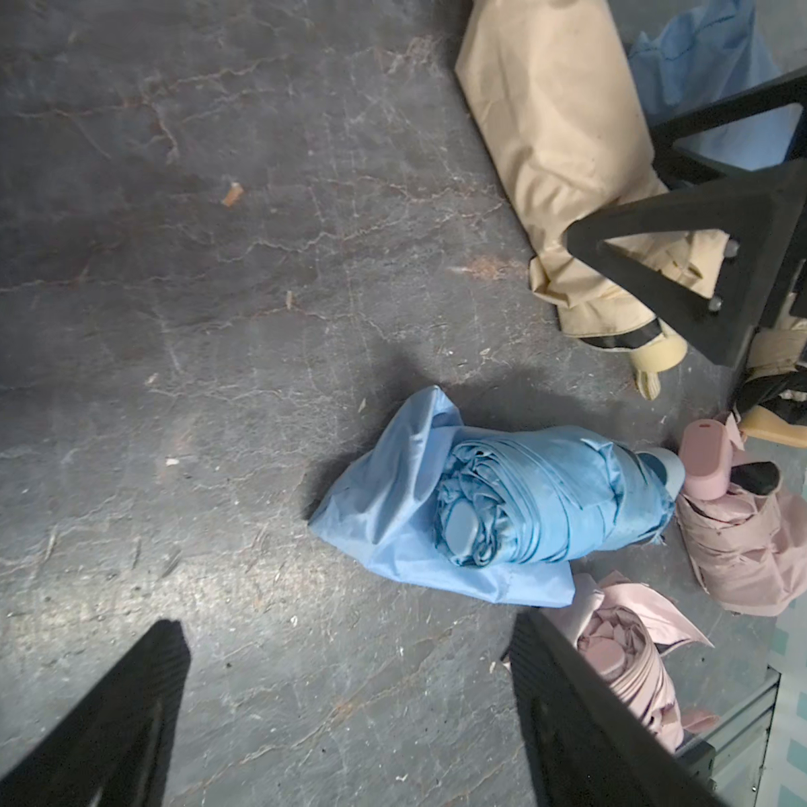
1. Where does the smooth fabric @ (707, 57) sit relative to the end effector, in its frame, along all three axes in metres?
To touch the smooth fabric @ (707, 57), the robot must shift its gripper 0.180 metres to the right, 0.126 metres up and 0.205 metres forward.
